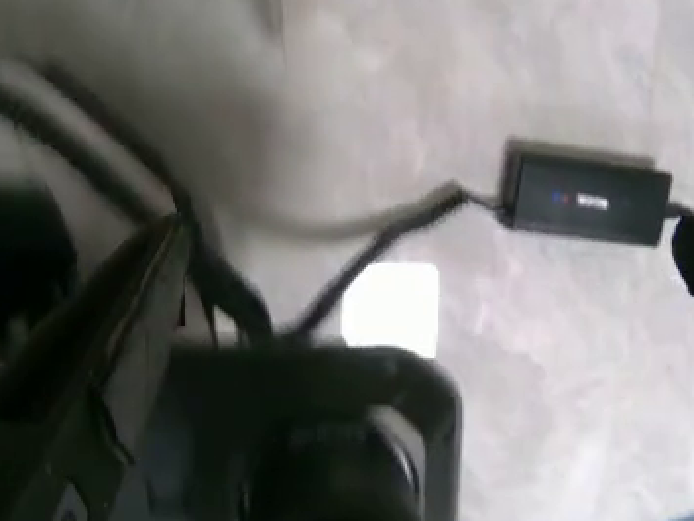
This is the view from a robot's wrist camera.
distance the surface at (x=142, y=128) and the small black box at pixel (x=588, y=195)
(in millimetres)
I get 553 mm.
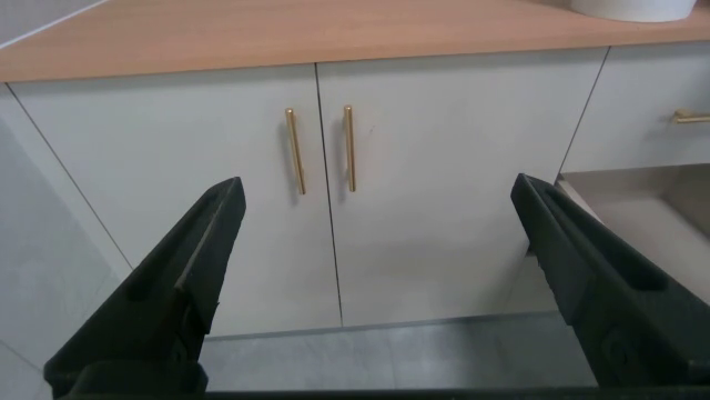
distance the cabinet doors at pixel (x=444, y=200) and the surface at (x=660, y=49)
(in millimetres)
I get 372 mm.
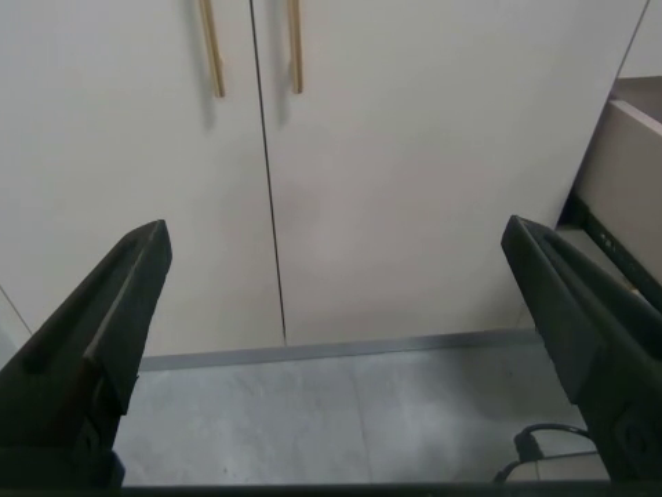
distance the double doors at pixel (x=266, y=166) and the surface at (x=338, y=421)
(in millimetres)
I get 474 mm.
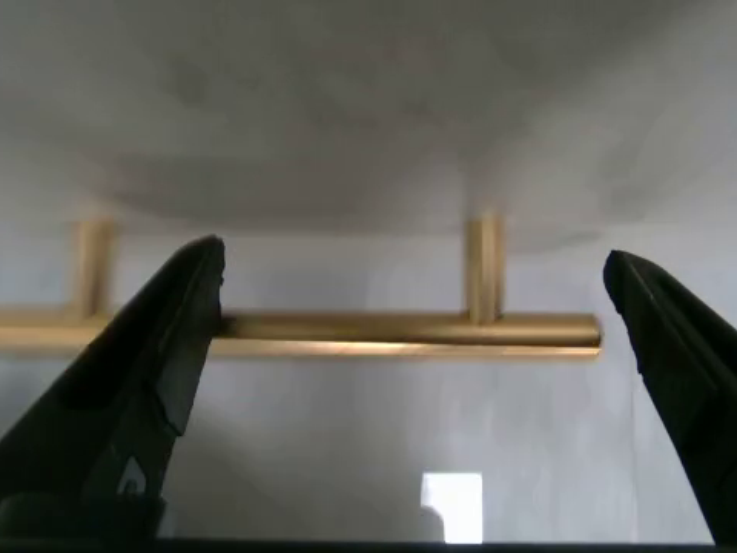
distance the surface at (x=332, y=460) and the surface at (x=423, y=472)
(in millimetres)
I get 101 mm.
